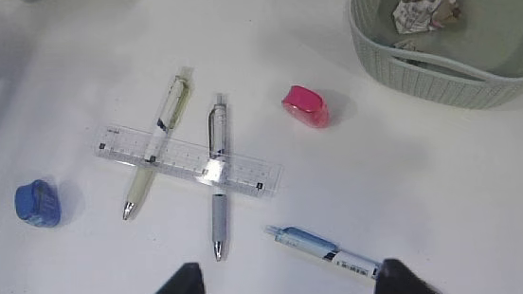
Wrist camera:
Can I get the width of the pink sharpener?
About 0.041 m.

Any idea how far the pen at (171, 109) is from the pink sharpener at (302, 103)?
About 0.127 m.

Checking: how far is the woven-look basket from my camera right now?
About 0.401 m.

